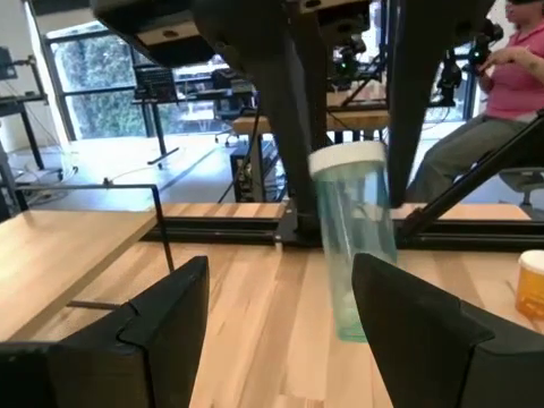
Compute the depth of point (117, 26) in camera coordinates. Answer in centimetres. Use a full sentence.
Relative to the camera, point (117, 26) sits at a depth of 13.7 cm.

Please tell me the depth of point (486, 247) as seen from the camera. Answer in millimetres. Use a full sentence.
The estimated depth of point (486, 247) from the camera is 567 mm.

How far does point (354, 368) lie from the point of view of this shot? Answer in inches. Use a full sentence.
Point (354, 368) lies at roughly 14.9 in from the camera.

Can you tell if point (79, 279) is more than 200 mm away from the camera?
Yes.

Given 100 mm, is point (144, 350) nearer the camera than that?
Yes.

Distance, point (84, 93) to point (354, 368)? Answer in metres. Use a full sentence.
The straight-line distance between point (84, 93) and point (354, 368) is 5.148 m.

